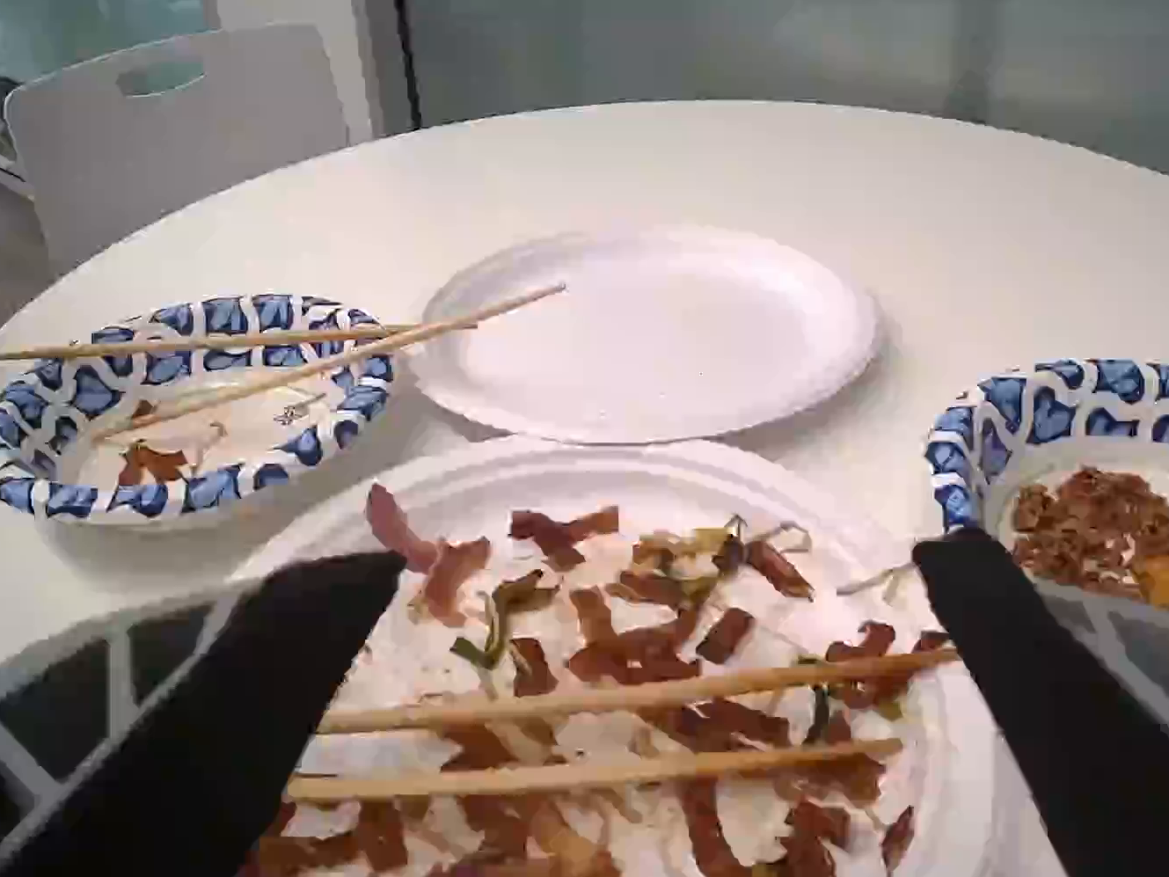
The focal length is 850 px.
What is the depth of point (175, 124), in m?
1.095
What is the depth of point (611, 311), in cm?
50.1
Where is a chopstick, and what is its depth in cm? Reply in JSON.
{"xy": [671, 694], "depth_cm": 24.7}
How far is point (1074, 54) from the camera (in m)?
0.810
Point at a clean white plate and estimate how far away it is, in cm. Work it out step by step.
Pixel: (687, 331)
Endpoints: (418, 347), (877, 322)
Apparent size = sqrt((877 - 418)^2 + (347 - 322)^2) = 460 px
Physical size ≈ 24.1 cm
Distance = focal length * physical size / apparent size = 850 * 24.1 / 460 = 44.5 cm
